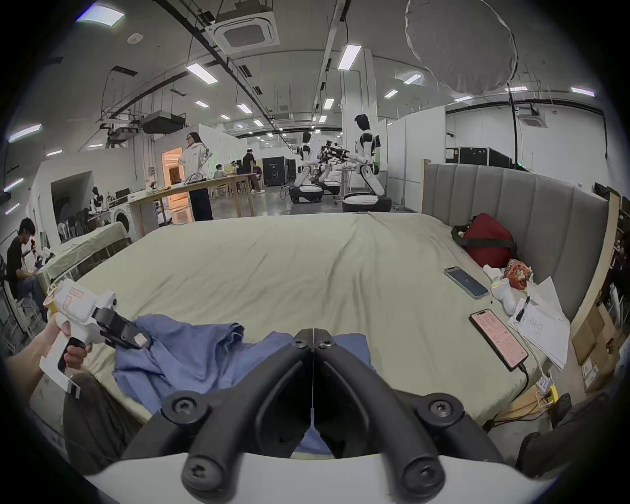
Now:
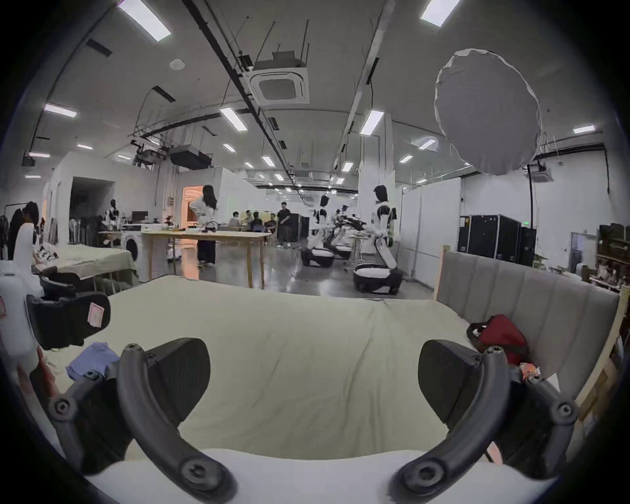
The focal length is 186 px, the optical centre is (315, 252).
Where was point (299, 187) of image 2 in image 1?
[281, 130]
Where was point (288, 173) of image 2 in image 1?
[267, 118]
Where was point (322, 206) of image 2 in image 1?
[305, 142]
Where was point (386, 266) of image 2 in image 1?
[374, 193]
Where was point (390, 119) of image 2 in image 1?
[371, 54]
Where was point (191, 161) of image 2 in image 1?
[164, 126]
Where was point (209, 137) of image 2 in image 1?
[179, 98]
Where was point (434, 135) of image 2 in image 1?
[420, 70]
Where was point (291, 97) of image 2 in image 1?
[260, 41]
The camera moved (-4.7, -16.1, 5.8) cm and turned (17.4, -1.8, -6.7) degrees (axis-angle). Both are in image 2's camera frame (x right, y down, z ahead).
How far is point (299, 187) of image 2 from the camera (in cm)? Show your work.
In image 1: (281, 130)
Lens distortion: too large to triangulate
Depth by eye ~ 798.7 cm
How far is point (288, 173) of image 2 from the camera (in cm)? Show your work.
In image 1: (267, 118)
Lens distortion: too large to triangulate
Depth by eye ~ 805.0 cm
